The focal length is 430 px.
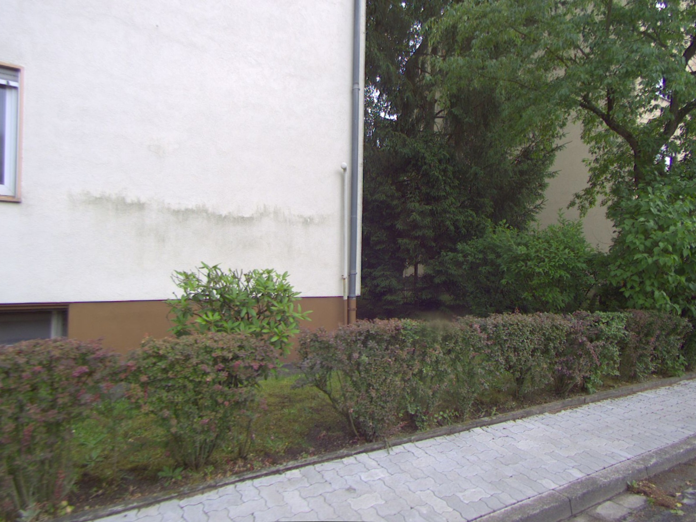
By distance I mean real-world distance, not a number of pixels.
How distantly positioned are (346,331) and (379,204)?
4675 millimetres

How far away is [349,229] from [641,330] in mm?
4061

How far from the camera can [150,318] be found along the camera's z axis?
5112mm

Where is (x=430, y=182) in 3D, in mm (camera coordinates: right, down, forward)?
(1907, -1746, 10088)

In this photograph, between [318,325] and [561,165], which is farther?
[561,165]

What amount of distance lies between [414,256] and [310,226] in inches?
183

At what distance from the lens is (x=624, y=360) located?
5706 mm

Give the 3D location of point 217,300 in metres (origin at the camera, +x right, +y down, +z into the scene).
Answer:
(-1.11, 0.32, 3.58)

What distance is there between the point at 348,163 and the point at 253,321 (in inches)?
143

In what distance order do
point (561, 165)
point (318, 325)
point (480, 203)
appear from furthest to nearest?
point (561, 165)
point (480, 203)
point (318, 325)

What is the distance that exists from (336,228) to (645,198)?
4.07 metres

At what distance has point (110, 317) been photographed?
15.9 ft

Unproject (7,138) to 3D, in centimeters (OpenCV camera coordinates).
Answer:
(-361, -125, 436)

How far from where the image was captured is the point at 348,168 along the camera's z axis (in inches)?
259

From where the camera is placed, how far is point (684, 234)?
215 inches

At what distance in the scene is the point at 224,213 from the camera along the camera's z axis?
5599 mm

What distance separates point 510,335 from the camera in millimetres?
4174

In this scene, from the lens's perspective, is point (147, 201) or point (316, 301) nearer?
point (147, 201)

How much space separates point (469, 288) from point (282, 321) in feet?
18.3

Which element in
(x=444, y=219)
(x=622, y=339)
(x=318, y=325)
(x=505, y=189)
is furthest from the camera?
(x=505, y=189)

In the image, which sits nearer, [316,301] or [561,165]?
[316,301]

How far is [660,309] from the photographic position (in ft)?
18.6

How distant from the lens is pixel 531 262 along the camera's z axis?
6.15 metres
